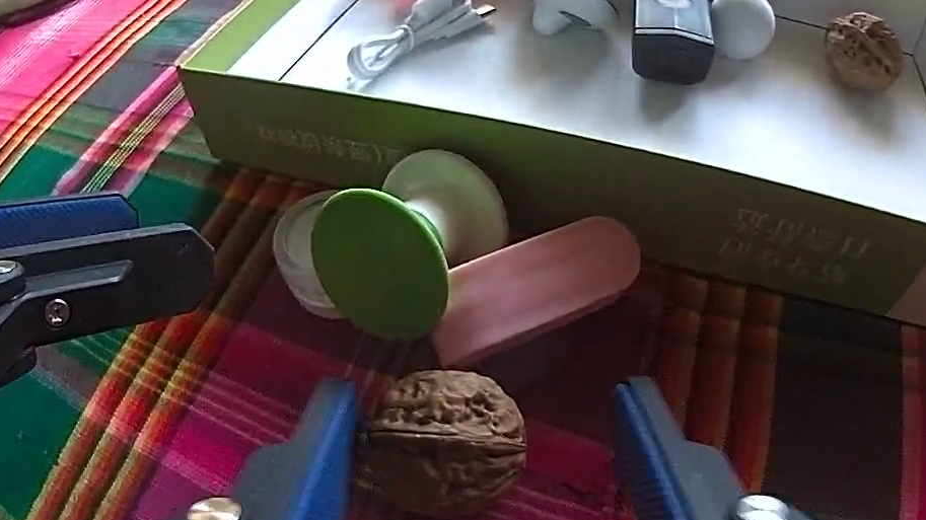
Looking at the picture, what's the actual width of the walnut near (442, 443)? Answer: 0.029 meters.
